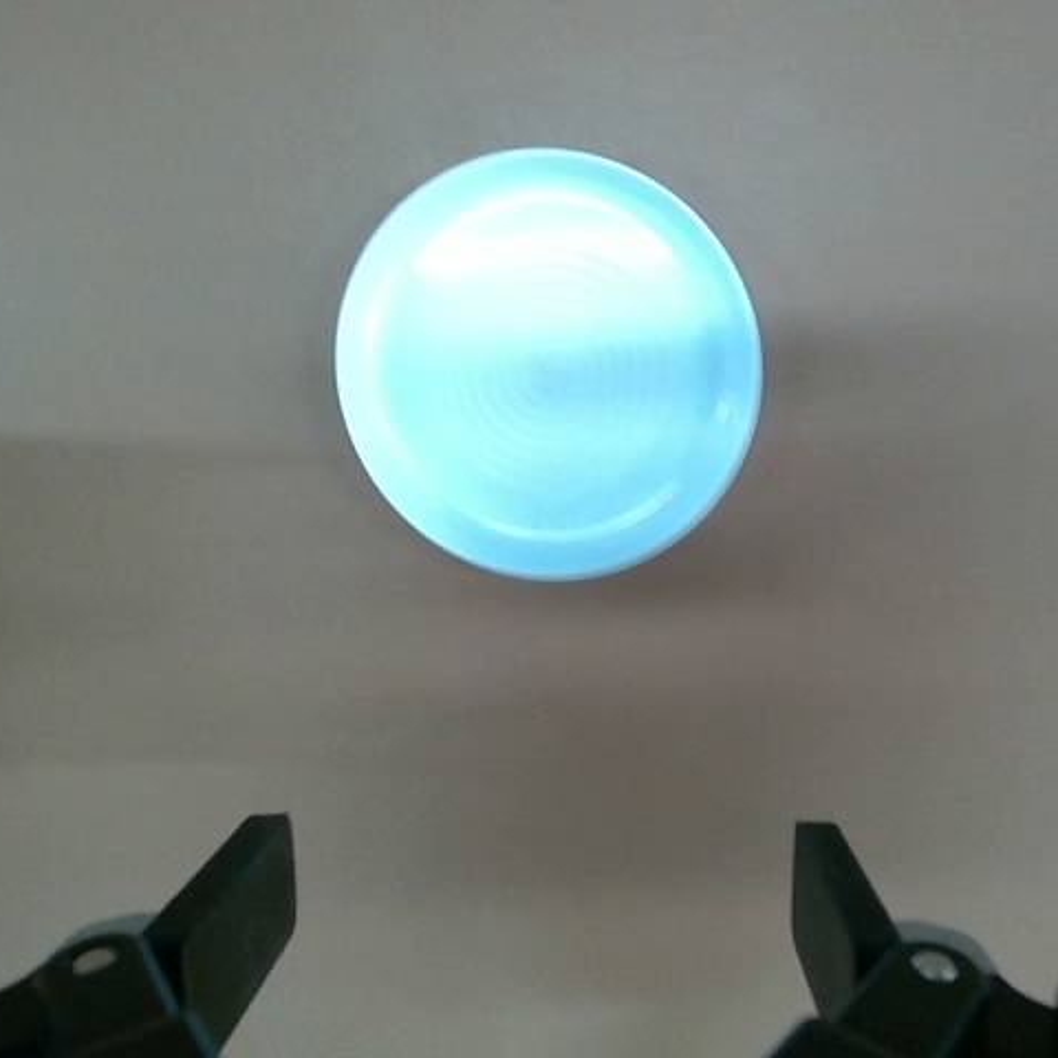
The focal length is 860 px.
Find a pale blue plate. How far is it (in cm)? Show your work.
Position in the image: (549, 364)
Edge pixels: (549, 150), (549, 578)
Size in the image = 578 − 150 = 428 px
Real size ≈ 18.8 cm
Distance = focal length × real size ÷ size in the image = 860 × 18.8 ÷ 428 = 37.8 cm
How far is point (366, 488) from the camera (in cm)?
41.0
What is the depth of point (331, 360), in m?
0.393
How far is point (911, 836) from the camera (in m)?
0.455
